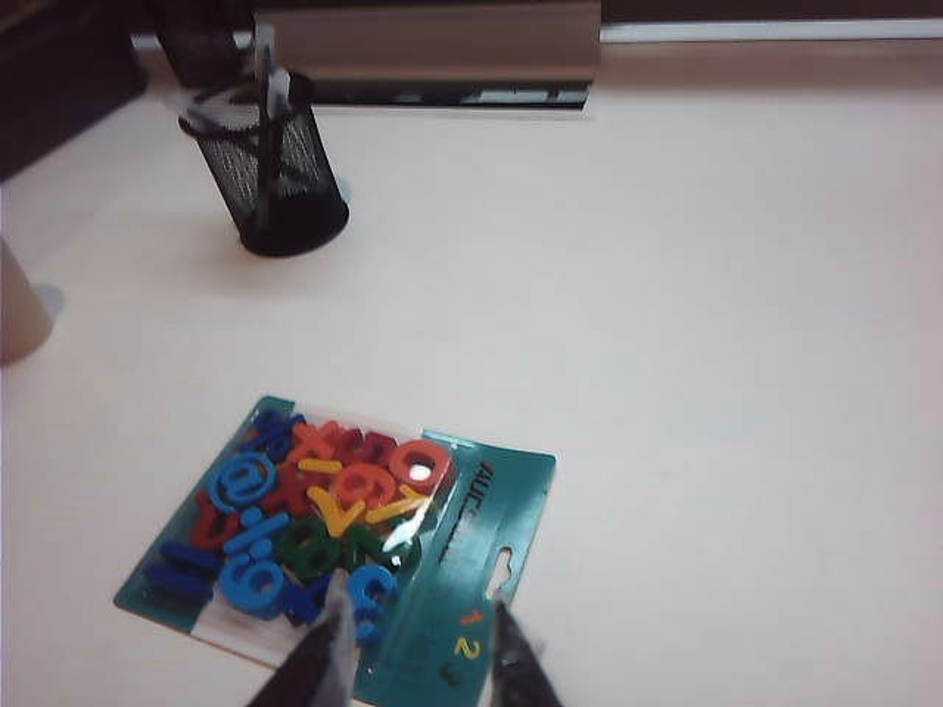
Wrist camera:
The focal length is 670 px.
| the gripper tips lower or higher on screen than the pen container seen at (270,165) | Lower. |
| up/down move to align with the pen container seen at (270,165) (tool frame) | 5 cm down. |
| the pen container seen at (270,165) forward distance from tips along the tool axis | 38 cm. |
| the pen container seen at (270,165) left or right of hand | Left. |
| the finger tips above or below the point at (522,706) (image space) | Above. |
